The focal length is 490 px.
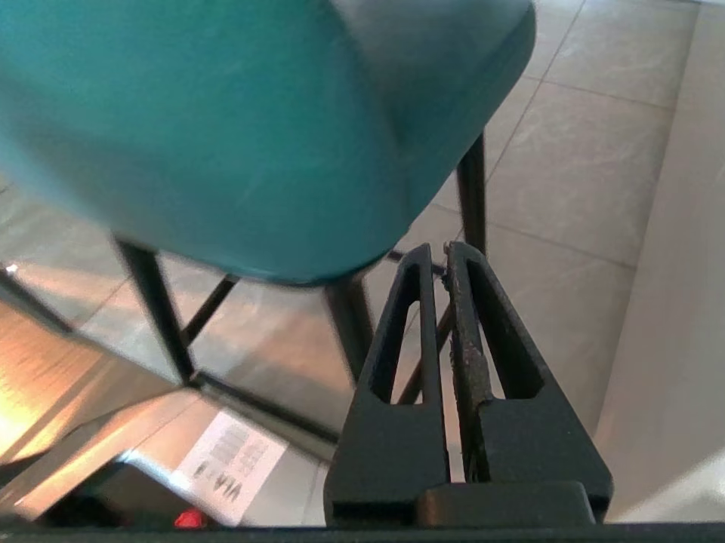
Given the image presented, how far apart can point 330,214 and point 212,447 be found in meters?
0.43

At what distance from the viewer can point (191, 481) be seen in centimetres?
58.9

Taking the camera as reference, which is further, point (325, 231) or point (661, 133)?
point (661, 133)

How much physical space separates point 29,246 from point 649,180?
147.1cm

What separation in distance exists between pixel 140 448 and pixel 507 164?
0.99 m

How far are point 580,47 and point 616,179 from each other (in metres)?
0.60

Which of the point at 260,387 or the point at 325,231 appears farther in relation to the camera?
the point at 260,387

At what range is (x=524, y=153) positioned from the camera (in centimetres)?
121.8

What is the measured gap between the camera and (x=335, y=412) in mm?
859

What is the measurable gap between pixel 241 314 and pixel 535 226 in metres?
0.66

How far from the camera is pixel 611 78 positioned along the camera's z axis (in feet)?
4.49

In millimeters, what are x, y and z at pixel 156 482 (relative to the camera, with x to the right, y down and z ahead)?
(-242, 250, 593)

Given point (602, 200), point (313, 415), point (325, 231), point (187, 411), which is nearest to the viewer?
point (325, 231)

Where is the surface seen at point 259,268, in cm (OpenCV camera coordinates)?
(-6.9, -0.2, 33.9)

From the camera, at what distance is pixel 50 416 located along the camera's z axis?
921mm

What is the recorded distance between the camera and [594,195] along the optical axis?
3.608 ft

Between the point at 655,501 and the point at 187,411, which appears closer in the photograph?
the point at 655,501

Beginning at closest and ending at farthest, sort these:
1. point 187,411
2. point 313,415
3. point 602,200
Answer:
1. point 187,411
2. point 313,415
3. point 602,200

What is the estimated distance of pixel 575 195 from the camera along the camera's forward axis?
1.11m

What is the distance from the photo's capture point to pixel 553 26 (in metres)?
1.57

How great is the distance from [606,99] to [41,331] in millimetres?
1492

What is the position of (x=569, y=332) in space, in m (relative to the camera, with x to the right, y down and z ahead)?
(0.394, 0.116, 0.893)

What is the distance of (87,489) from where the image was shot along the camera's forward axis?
59.7cm
